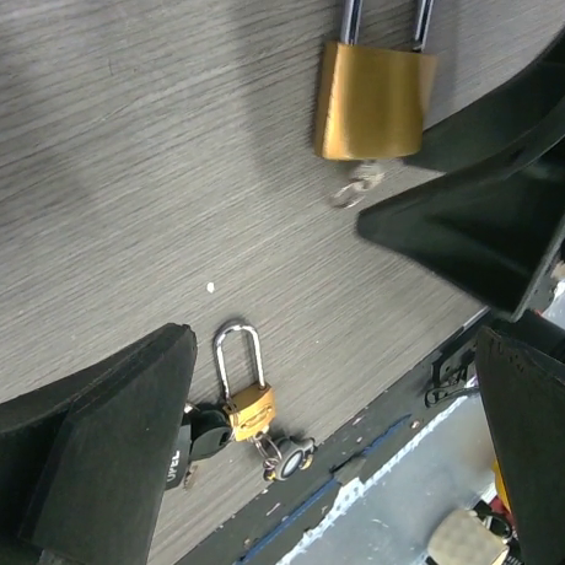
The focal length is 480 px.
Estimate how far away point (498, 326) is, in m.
0.467
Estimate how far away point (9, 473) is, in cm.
6.5
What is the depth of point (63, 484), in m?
0.078
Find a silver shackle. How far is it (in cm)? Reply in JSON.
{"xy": [236, 324], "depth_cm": 24.8}
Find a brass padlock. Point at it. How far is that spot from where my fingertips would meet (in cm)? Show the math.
Where the fingertips would meet: pixel (334, 332), depth ≈ 14.9 cm
Brass padlock: pixel (249, 410), depth ≈ 27.4 cm
Ahead = object depth − fingertip depth = 27.4 − 14.9 = 12.5 cm
Right of the fingertips ≈ -5.1 cm
Down from the fingertips ≈ 6.0 cm
Straight-line distance = √(ahead² + right² + down²) = √(12.5² + (-5.1)² + 6.0²) = 14.8 cm
